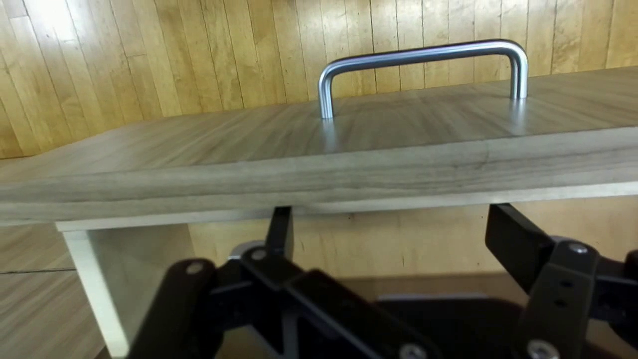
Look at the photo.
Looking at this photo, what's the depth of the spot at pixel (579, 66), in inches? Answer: About 32.1 inches.
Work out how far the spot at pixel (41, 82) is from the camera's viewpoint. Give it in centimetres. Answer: About 97.5 centimetres.
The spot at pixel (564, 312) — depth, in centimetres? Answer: About 8.2 centimetres.
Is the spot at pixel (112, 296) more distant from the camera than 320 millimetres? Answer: Nope.
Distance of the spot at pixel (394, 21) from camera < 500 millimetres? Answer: Nope.
